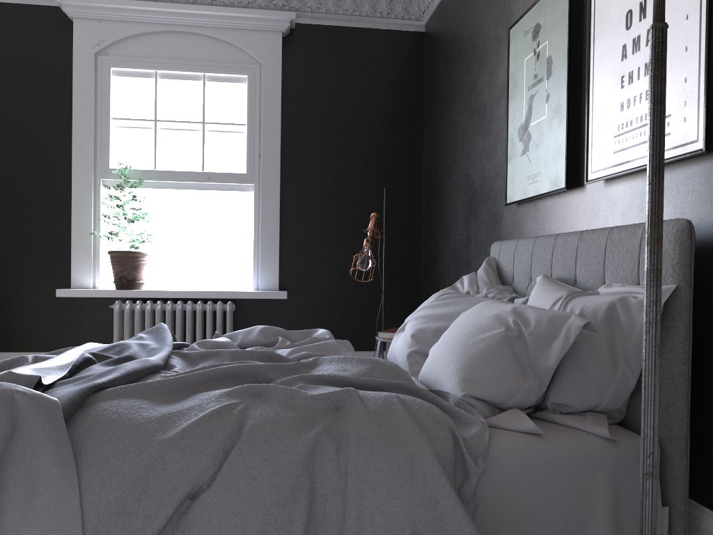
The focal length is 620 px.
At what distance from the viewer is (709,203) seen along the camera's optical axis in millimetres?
2086

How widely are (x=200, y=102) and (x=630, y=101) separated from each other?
420 cm

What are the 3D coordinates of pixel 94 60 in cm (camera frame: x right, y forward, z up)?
(-234, 552, 196)

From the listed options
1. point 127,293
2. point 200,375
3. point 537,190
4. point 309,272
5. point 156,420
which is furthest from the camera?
point 309,272

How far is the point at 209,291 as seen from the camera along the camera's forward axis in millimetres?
5522

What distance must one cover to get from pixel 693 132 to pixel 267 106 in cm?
427

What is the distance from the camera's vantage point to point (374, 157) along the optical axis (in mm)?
6006

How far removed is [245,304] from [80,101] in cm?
233

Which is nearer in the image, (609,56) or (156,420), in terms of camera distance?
(156,420)

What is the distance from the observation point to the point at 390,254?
604cm

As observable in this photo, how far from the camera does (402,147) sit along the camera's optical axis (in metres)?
6.04

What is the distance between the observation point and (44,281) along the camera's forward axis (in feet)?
18.4

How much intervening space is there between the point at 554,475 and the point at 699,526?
584mm

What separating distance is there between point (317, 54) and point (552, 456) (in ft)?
16.1

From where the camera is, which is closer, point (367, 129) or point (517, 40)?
point (517, 40)

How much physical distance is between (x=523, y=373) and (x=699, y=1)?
1389 millimetres

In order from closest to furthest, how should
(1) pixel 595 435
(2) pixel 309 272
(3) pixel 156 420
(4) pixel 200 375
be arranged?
1. (3) pixel 156 420
2. (1) pixel 595 435
3. (4) pixel 200 375
4. (2) pixel 309 272

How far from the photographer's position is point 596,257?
2487 millimetres

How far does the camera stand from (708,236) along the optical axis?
209cm

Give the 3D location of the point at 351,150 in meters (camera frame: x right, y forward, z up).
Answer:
(-0.05, 5.97, 1.25)

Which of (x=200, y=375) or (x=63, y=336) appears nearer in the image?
(x=200, y=375)

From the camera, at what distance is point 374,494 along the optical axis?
5.73 ft

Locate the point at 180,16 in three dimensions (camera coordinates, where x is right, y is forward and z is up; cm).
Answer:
(-158, 554, 236)
